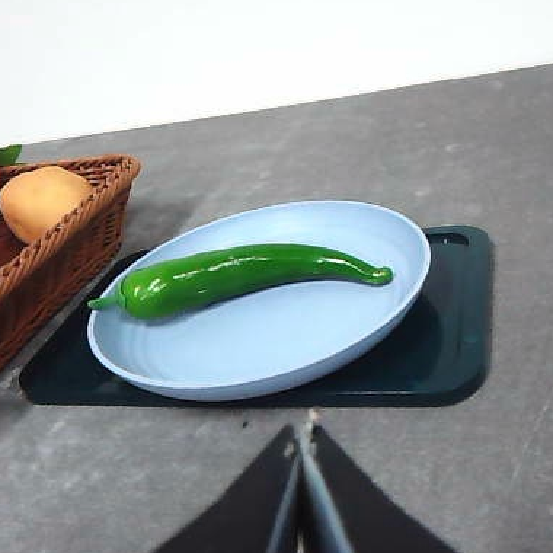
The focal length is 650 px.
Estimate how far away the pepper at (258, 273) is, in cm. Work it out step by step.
Real size ≈ 15.0 cm
Opposite edges: (107, 296), (357, 258)
Size in the image = √((357 - 107)² + (296 - 258)²) = 253 px
Distance from the camera = focal length × real size / size in the image = 650 × 15.0 / 253 = 38.5 cm
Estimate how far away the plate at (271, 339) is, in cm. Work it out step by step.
Real size ≈ 18.9 cm
Opposite edges: (94, 352), (430, 251)
Size in the image = √((430 - 94)² + (352 - 251)²) = 351 px
Distance from the camera = focal length × real size / size in the image = 650 × 18.9 / 351 = 35.0 cm
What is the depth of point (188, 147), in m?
0.697
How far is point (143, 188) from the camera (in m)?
0.624
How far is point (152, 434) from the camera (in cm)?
33.0
